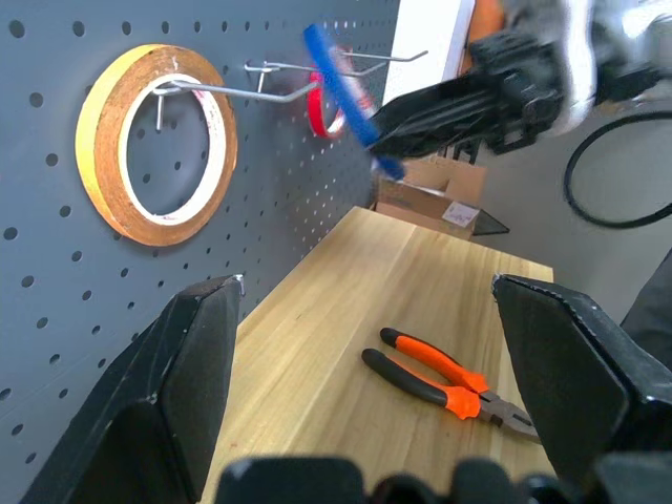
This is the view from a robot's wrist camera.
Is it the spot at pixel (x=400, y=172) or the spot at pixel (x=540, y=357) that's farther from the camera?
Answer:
That's the spot at pixel (x=400, y=172).
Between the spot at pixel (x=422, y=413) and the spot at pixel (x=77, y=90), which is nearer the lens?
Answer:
It's the spot at pixel (x=77, y=90).
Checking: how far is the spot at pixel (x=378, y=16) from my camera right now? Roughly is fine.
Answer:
18 in, roughly.
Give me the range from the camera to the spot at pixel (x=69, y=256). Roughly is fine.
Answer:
The spot at pixel (x=69, y=256) sits about 8 in away.
